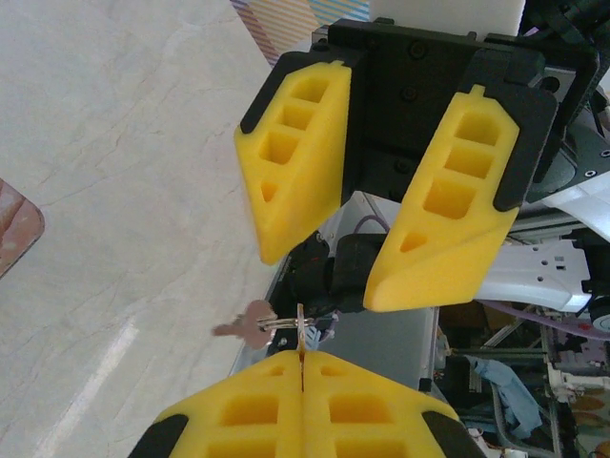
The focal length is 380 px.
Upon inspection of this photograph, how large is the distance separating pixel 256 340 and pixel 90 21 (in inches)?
14.82

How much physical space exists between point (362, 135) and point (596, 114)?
0.566ft

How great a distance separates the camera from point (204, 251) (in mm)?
416

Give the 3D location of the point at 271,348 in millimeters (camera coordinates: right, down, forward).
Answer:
(-35, 148, 468)

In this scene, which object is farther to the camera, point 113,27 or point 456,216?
point 113,27

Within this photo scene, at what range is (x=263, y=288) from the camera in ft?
1.577

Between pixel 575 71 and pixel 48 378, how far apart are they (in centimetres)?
35.6

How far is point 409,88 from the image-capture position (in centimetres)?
13.2

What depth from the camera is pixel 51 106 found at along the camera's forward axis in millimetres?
312

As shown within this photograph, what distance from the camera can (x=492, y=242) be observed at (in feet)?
0.288

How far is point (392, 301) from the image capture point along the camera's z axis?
0.093 m

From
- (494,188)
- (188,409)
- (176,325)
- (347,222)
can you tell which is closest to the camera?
(188,409)

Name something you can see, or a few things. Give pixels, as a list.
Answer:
- key (302,336)

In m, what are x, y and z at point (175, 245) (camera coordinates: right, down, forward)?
(-0.128, 0.016, 0.387)

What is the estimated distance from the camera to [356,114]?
0.136 m

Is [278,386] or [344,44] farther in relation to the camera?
[344,44]

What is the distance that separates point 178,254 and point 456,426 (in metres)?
0.362

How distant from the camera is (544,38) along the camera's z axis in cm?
15.8
